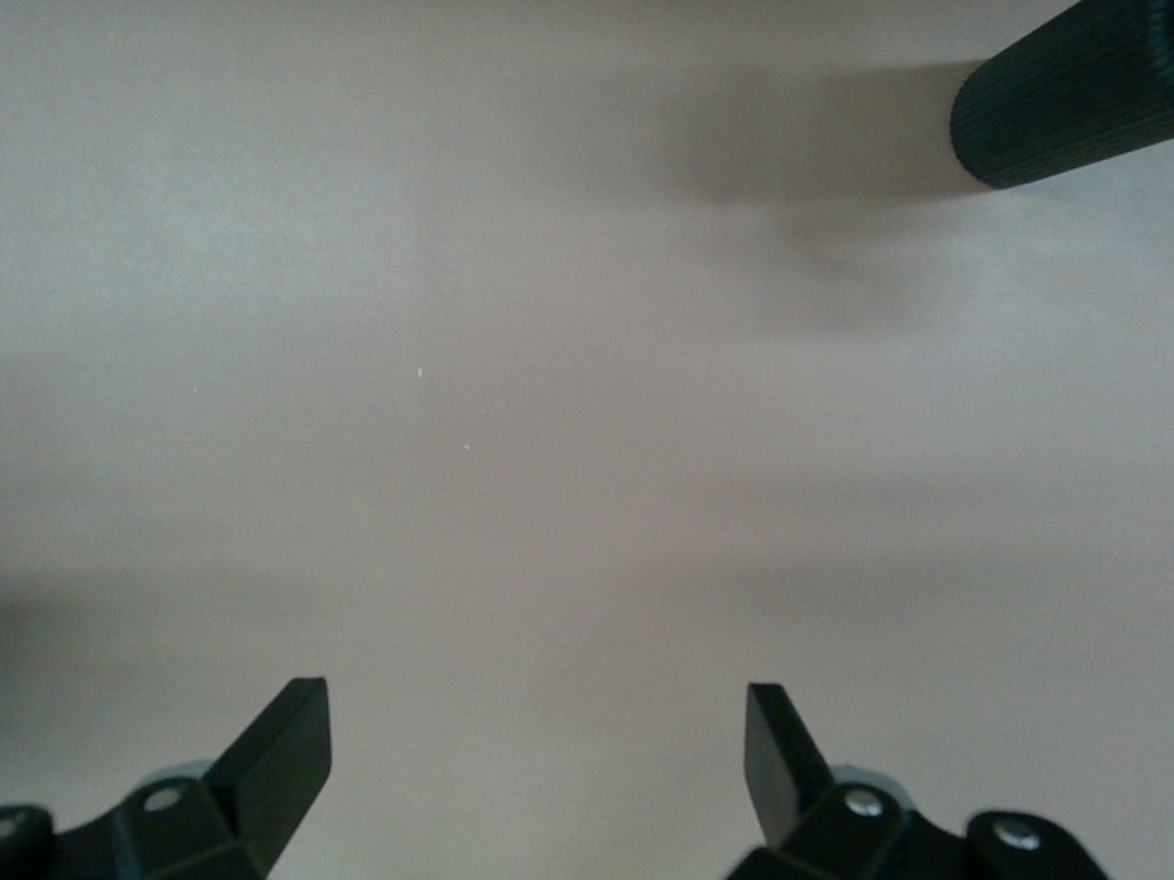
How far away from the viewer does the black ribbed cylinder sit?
0.379 meters.

